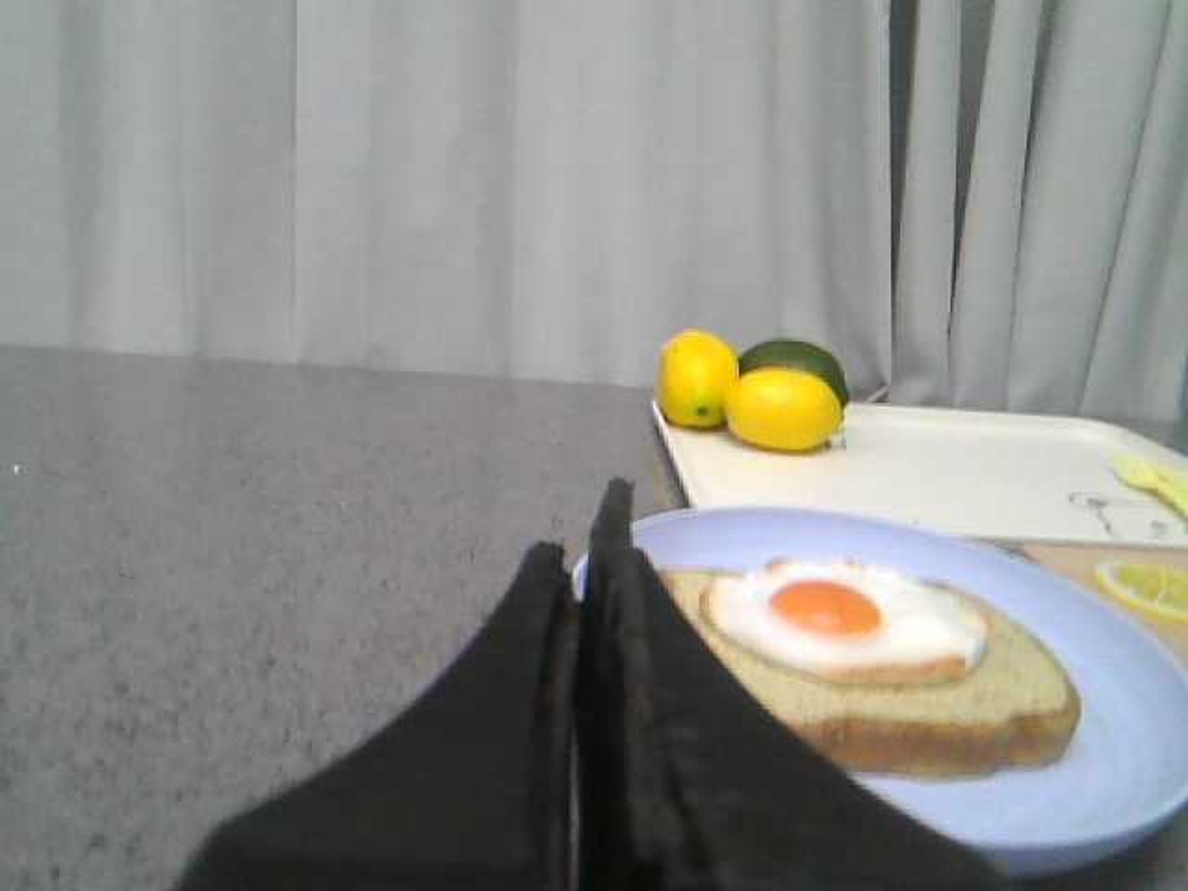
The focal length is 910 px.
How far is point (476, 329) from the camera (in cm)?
79.2
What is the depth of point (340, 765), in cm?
6.7
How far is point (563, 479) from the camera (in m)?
0.564
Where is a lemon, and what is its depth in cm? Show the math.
Location: (786, 409)
Opposite edges: (726, 408), (841, 408)
Span in pixels = 841 - 726 = 115 px
True span ≈ 7.9 cm
Distance from the camera = focal length · true span / span in pixels = 910 · 7.9 / 115 = 62.5 cm
